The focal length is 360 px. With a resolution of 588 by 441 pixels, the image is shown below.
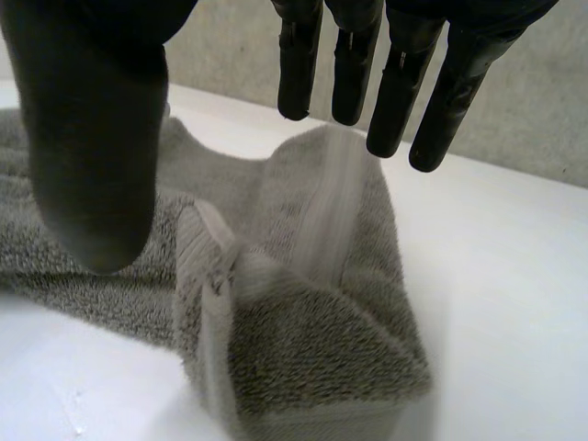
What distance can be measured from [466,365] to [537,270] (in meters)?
0.168

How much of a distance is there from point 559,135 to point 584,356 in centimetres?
36.9

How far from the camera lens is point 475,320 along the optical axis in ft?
1.085

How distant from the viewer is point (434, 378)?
28.2 cm

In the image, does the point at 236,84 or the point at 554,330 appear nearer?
the point at 554,330

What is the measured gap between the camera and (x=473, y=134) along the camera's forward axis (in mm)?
595

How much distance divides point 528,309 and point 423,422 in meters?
0.173

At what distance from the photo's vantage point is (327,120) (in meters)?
0.703

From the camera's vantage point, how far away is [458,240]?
0.415m

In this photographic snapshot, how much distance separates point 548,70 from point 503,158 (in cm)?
13.7

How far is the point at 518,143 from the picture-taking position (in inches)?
22.43

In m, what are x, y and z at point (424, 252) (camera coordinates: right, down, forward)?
(0.146, 0.038, 0.394)

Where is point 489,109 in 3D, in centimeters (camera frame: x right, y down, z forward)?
(31.6, -17.2, 57.2)

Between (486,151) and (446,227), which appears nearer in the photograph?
(446,227)

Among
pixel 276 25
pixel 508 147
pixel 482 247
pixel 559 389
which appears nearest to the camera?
pixel 559 389

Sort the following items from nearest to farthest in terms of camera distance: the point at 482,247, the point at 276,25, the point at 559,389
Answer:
the point at 559,389
the point at 482,247
the point at 276,25

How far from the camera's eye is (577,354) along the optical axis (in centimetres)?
30.9

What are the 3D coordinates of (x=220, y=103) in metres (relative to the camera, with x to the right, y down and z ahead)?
(-0.142, -0.232, 0.734)

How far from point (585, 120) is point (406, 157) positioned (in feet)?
0.836

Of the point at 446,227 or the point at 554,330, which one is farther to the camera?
the point at 446,227

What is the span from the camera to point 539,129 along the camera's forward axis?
550 mm

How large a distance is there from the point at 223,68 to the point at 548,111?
601 millimetres

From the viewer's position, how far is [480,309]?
1.119 ft
